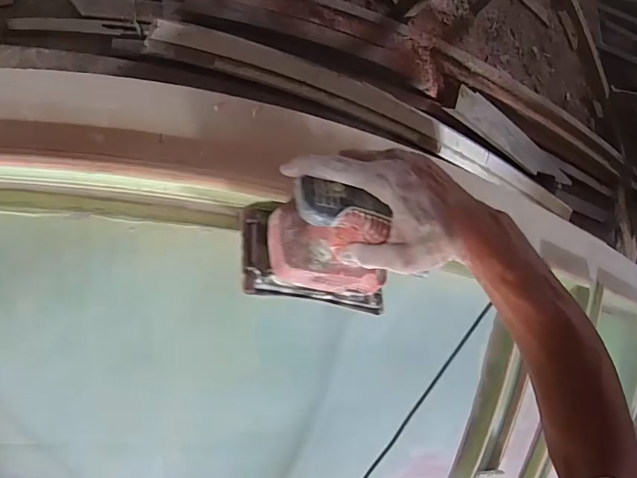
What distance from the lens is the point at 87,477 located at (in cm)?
42.7

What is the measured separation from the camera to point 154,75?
3.573 feet

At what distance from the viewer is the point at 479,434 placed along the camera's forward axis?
75.3cm

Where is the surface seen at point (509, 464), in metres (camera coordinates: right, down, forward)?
(0.438, 0.425, 0.827)

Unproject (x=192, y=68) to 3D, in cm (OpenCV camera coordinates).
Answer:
(-29.6, -45.5, 111.8)

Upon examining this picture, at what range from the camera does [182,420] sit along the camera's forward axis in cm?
48.5

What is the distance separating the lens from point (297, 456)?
1.850 feet

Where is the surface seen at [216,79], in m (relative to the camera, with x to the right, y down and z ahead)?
(-0.242, -0.431, 1.157)

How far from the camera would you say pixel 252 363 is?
52.2 centimetres

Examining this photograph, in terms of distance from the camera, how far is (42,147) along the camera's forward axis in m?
0.38

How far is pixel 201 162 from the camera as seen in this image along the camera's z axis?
46.4cm

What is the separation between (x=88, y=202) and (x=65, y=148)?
0.202 feet

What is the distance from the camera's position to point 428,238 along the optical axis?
39.0 centimetres
